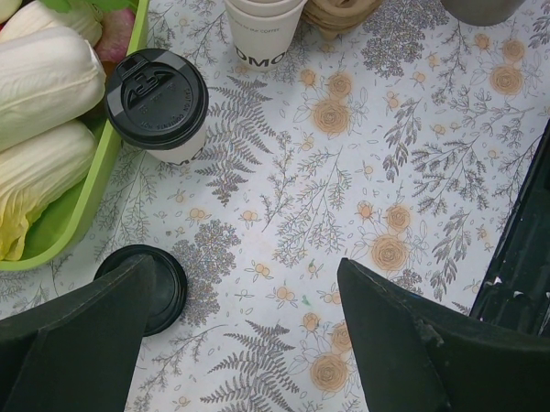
Mirror this picture across its vertical midline: is the black lid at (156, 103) now right or left of centre? right
If the robot must leave behind whichever item appears nearer the top of the photo, which of the black lid or the paper cup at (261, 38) does it take? the black lid
If the frame were rotated by two half-turns, where would the black lid sit relative to the paper cup, left or right? left
If a horizontal line sweeps up the photo from its bottom edge, which would it touch first, the black lid or the paper cup? the black lid
